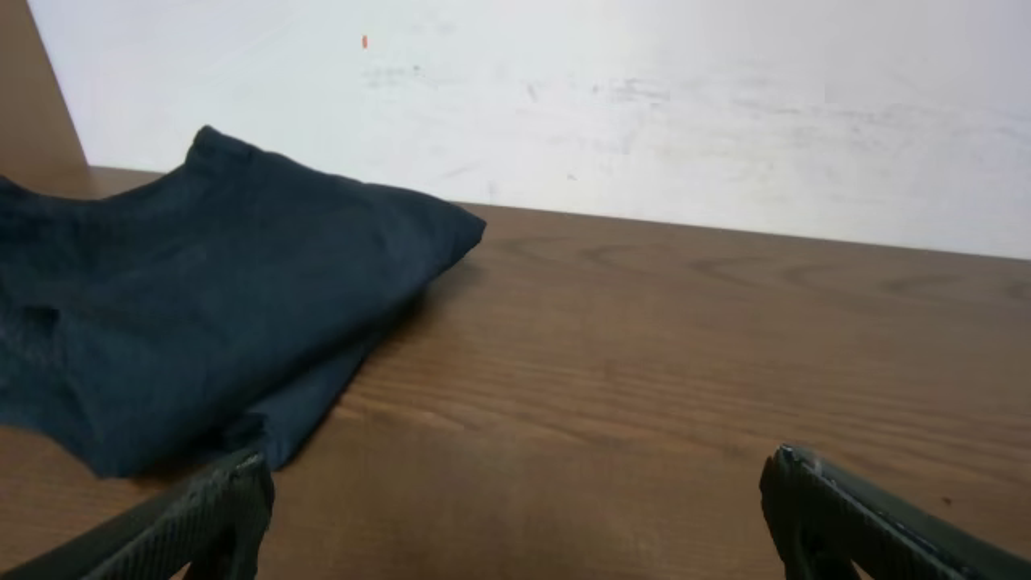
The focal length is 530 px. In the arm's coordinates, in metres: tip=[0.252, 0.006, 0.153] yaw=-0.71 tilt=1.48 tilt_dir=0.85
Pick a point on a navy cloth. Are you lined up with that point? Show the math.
Navy cloth: at (205, 292)
Where the gripper would land if lowered straight down: below the image
Error right in the image: about -0.157 m
Error up in the image: about 0.169 m
Image right, in the arm's axes = (cos(yaw), sin(yaw)) = (cos(-0.71), sin(-0.71)) = (0.758, -0.652)
Image up, in the arm's axes = (-sin(yaw), cos(yaw)) = (0.652, 0.758)
Move = error right * image right + error up * image up = -0.157 * (0.758, -0.652) + 0.169 * (0.652, 0.758) = (-0.009, 0.230) m
Goal = tip + move = (0.252, 0.006) + (-0.009, 0.230) = (0.243, 0.236) m
Distance to move = sqrt((-0.009)^2 + 0.230^2) = 0.230 m
Lined up (within 0.02 m)? 0.230 >= 0.02, so no
